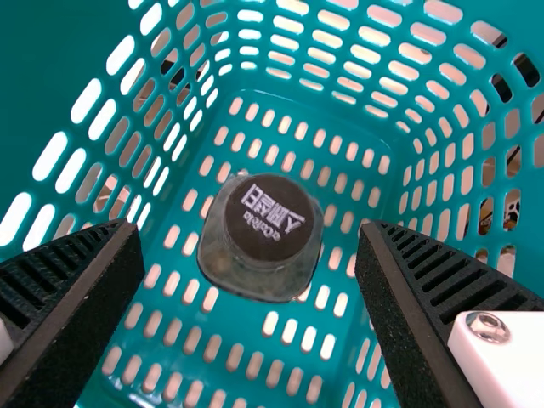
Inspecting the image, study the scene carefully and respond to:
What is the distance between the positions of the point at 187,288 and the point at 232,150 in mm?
136

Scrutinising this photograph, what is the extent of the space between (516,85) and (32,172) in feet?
0.93

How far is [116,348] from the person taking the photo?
0.886 ft

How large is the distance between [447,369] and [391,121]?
0.29 m

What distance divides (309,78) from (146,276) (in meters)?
0.23

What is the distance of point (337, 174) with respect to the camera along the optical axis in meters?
0.33

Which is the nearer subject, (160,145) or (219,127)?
(160,145)

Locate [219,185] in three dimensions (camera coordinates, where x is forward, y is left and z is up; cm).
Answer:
(31.7, 5.0, 1.3)

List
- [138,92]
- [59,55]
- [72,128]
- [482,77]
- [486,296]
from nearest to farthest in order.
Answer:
[486,296] → [59,55] → [72,128] → [138,92] → [482,77]

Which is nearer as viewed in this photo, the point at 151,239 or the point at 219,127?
the point at 151,239

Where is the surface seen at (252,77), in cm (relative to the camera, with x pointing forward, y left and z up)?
(33.2, 1.9, 12.2)

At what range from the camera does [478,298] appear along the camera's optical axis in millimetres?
79

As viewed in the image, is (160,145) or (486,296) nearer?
(486,296)

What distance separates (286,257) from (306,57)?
222 millimetres

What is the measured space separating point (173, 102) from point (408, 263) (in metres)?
0.22

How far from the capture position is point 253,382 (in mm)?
272

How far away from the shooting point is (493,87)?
0.23 meters

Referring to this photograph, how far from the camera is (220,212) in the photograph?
16.8cm

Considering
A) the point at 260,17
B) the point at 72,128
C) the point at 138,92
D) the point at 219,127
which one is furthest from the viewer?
the point at 219,127

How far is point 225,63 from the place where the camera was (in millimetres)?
306

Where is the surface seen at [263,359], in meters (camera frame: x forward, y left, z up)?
(0.278, 0.008, -0.136)

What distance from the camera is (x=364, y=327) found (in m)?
0.27

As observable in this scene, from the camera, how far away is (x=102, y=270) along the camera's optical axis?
89 mm
